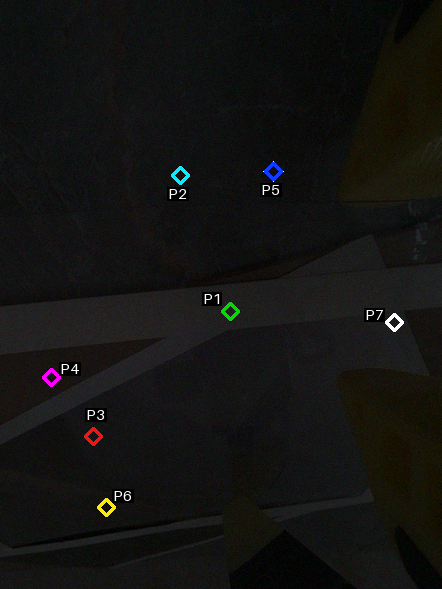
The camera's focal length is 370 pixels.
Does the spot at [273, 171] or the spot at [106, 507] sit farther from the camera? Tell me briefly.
The spot at [106, 507].
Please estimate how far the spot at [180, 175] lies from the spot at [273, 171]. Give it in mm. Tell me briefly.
Approximately 26 mm.
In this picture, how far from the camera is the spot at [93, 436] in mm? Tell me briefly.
About 190 mm from the camera.
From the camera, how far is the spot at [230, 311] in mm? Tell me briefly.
About 136 mm from the camera.
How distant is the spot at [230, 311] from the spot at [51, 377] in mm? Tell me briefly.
Just about 79 mm.
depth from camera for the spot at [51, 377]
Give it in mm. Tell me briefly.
150 mm, roughly.
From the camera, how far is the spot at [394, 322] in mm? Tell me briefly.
155 mm or so.
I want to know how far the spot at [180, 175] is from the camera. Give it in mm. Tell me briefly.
The spot at [180, 175] sits about 97 mm away.
